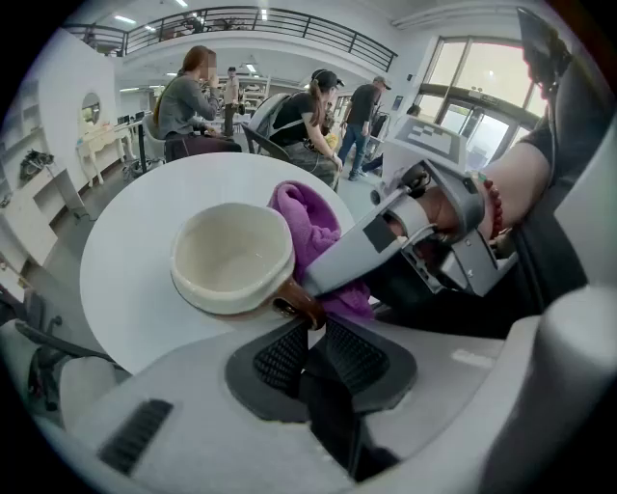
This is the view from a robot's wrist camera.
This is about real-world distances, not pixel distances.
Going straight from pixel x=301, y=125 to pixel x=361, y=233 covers 134.7 cm.
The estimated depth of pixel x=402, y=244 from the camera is 8.6 cm.
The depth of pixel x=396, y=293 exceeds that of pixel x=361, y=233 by 2.2 cm.
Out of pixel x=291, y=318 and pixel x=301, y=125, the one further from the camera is pixel x=301, y=125.
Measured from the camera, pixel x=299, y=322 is 9.3 cm away.
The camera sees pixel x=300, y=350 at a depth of 9.2 cm.
